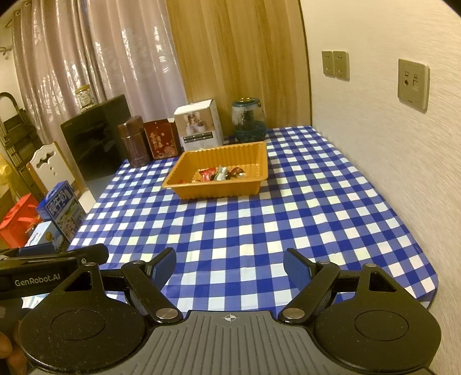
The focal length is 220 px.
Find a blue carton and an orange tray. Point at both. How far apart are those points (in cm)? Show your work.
Blue carton: at (61, 207), depth ≈ 85.1 cm
Orange tray: at (250, 156), depth ≈ 67.0 cm
Difference across the image ≈ 94.0 cm
Depth difference = 85.1 − 67.0 = 18.1 cm
Distance = √(difference across the image² + depth difference²) = √(94.0² + 18.1²) = 95.7 cm
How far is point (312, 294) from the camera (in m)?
0.07
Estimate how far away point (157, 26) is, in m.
1.18
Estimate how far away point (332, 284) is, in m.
0.07
